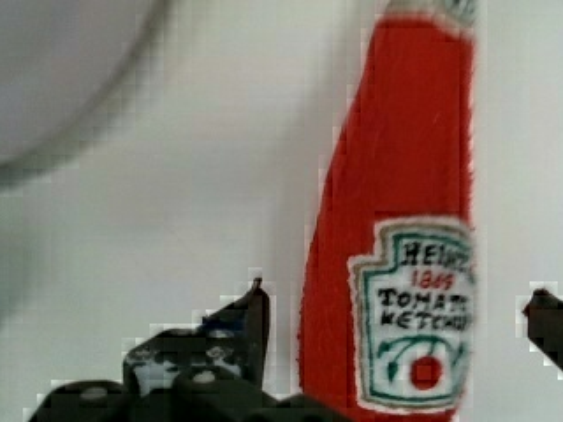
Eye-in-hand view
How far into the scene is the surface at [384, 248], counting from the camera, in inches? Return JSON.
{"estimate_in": 7.0}

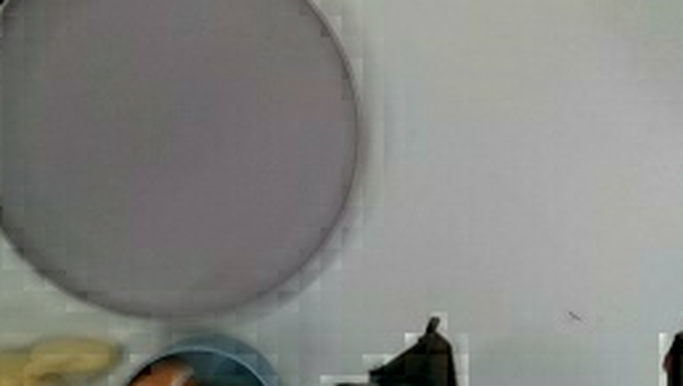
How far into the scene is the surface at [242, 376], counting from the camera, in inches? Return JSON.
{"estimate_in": 21.2}

